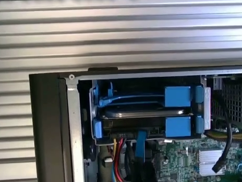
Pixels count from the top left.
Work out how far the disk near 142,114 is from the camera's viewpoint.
Roughly 216mm
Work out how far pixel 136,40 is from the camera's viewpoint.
Roughly 364mm
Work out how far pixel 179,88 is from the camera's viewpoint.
Roughly 208mm
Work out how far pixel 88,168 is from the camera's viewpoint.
Roughly 220mm
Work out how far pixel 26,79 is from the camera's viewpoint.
Roughly 365mm
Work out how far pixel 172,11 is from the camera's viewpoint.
Roughly 361mm
